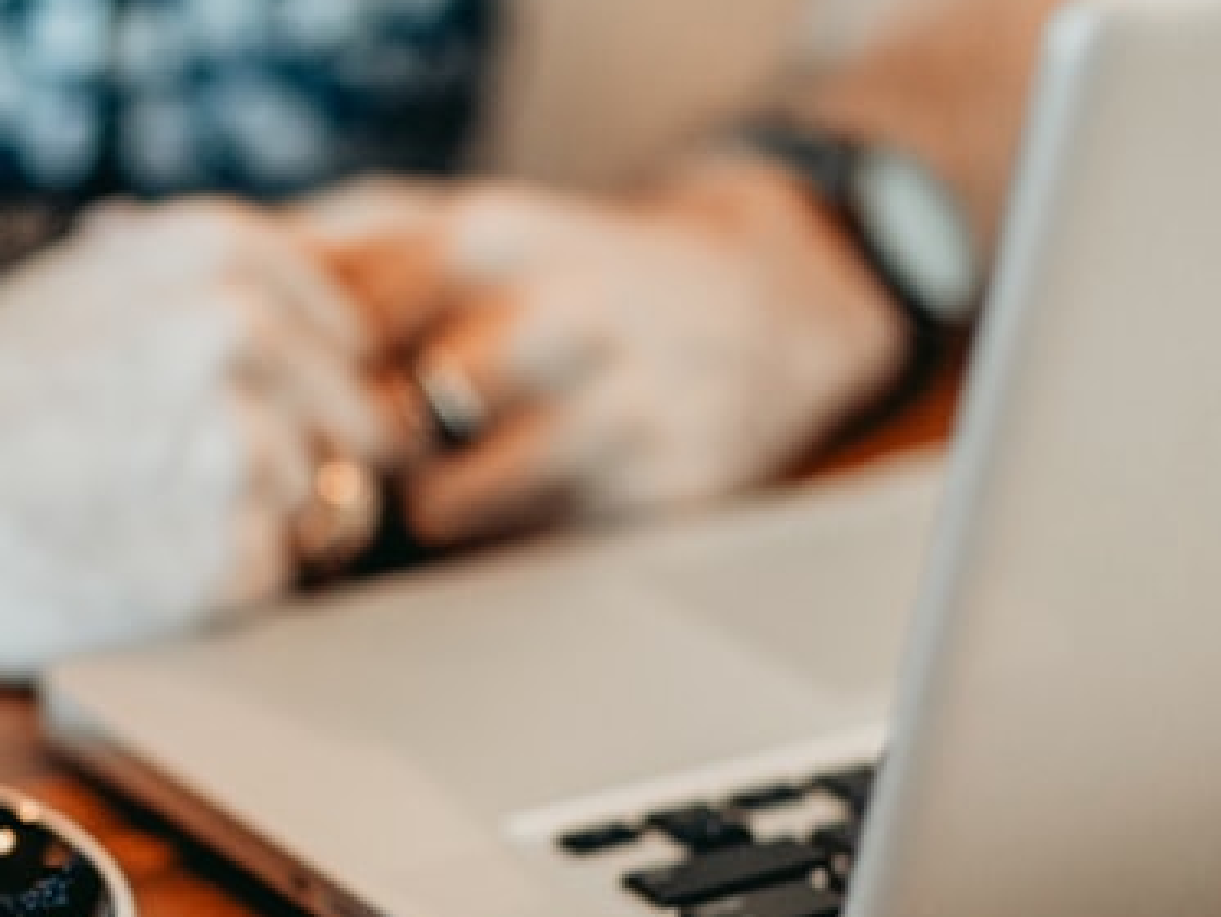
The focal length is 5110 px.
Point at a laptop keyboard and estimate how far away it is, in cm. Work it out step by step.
Location: (751, 869)
Edge pixels: (558, 843), (846, 879)
Apparent size = sqrt((846 - 558)**2 + (879 - 843)**2) = 290 px
Physical size ~ 4.9 cm
Distance = focal length * physical size / apparent size = 5110 * 4.9 / 290 = 86.3 cm
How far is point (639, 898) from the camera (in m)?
0.860
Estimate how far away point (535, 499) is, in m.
1.063
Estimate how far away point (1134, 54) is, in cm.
67.7
